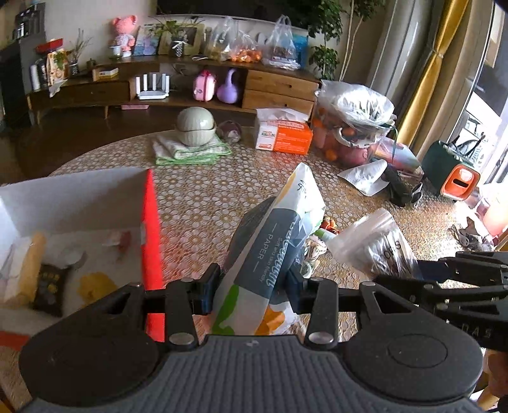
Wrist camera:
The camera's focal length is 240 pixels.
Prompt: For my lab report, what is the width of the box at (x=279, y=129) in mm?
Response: Roughly 137 mm

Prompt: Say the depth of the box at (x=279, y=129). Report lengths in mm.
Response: Roughly 520 mm

